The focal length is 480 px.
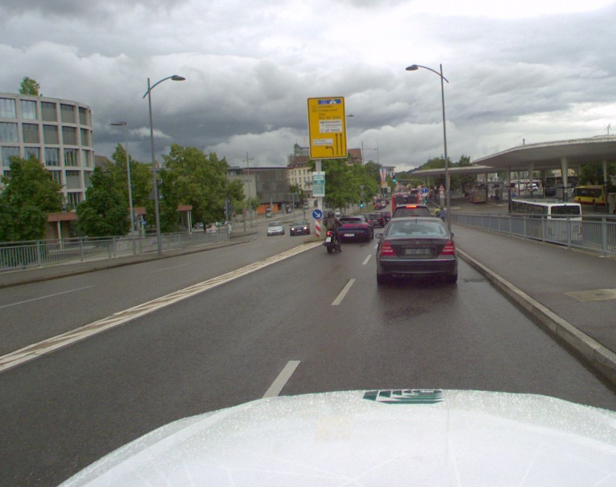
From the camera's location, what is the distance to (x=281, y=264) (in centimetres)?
1494

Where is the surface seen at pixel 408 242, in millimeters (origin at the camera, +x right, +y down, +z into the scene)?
(2005, -27, 9080)

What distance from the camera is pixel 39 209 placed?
20199 mm

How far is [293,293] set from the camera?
30.6 ft

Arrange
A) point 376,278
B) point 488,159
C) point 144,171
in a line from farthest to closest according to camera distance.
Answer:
point 144,171 > point 488,159 > point 376,278

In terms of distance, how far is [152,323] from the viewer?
292 inches

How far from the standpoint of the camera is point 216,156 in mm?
68758

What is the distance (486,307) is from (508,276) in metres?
2.09

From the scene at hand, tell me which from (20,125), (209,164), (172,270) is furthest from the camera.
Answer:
(20,125)

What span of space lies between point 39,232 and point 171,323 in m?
15.5

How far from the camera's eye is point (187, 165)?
6263 cm

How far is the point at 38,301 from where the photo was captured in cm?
1130

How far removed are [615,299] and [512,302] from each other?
1830 mm

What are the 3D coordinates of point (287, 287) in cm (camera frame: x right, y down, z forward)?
(-30, 87, 1009)

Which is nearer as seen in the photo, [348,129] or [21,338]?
[21,338]

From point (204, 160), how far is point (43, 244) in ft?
142

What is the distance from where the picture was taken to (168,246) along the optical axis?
99.7 feet

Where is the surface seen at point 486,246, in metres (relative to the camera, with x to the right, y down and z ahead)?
(6.30, 0.11, 15.90)

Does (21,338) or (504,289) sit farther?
(504,289)

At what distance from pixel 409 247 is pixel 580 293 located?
3.28 metres

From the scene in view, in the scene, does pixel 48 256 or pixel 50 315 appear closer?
pixel 50 315

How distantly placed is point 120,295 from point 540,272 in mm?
8739

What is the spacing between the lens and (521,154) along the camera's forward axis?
40.7 m
